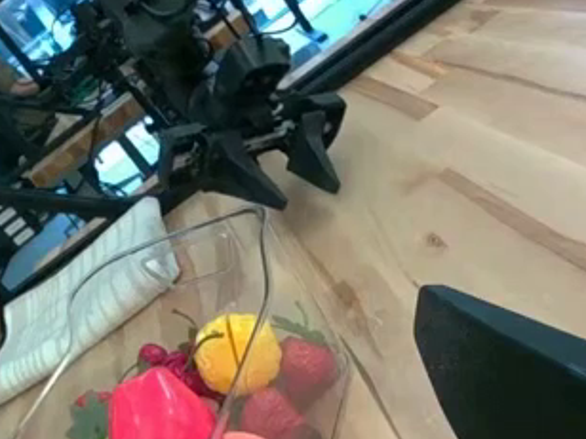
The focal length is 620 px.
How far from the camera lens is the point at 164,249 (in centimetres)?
61.1

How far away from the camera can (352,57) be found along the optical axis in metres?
0.761

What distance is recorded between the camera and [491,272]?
377 mm

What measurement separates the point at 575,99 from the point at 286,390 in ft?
0.948

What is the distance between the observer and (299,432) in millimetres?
332

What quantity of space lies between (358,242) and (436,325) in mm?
368

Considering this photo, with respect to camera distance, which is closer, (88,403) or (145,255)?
(88,403)

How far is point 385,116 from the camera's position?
2.049ft

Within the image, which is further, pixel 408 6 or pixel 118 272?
pixel 408 6

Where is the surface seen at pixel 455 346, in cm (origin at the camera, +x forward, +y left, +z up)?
(10.4, -2.5, -2.0)

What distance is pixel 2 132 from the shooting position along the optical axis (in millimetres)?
1908

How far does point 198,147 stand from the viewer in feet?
1.701

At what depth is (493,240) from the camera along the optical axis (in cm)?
39.8

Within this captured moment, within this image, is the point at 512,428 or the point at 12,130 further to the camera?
the point at 12,130

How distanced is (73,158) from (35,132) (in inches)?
12.33

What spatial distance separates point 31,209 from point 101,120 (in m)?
1.024

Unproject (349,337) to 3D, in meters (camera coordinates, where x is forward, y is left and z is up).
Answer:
(0.397, -0.032, -0.072)

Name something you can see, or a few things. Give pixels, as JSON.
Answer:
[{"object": "tupperware", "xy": [253, 278]}]
